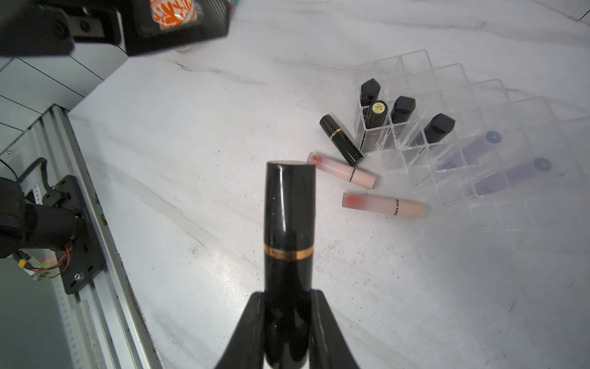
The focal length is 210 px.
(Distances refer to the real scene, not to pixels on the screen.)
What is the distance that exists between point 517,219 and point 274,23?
1.526 ft

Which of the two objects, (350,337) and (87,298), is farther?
(87,298)

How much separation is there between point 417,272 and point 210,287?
267mm

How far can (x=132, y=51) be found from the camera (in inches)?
4.22

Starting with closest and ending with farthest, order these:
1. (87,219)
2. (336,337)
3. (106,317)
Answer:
1. (336,337)
2. (106,317)
3. (87,219)

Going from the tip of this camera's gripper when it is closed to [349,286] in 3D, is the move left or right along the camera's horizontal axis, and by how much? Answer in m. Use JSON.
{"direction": "right", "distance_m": 0.076}

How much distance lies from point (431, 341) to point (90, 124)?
0.66 meters

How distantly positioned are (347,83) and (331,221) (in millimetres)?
207

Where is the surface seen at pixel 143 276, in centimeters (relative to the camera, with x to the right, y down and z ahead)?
(-21.7, 13.0, 31.3)

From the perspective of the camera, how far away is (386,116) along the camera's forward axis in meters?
0.24

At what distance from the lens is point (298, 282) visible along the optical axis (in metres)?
0.08

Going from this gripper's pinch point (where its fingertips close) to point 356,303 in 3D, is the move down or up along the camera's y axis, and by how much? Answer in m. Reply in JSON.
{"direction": "down", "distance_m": 0.081}

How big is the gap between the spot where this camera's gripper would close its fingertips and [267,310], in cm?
1.8

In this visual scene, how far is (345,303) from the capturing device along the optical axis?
0.812 ft

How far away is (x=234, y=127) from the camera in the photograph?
1.156ft

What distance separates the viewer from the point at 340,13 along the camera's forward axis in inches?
14.66

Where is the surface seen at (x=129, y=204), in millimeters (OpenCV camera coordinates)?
(-270, 32, 354)

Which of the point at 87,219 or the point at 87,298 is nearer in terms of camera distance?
the point at 87,298

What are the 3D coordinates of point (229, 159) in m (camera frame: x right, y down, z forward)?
(-0.094, -0.038, 0.337)

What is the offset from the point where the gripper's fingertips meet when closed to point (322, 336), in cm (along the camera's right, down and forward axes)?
(1.1, -0.3, -2.6)

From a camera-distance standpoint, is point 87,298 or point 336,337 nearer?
point 336,337

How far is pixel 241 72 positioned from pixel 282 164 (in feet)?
1.22

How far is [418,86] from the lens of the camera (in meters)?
0.30

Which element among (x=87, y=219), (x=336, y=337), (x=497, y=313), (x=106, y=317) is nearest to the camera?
(x=336, y=337)

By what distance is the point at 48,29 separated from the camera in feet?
0.27

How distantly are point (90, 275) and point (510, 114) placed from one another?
2.099ft

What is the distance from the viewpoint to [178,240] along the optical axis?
0.32 metres
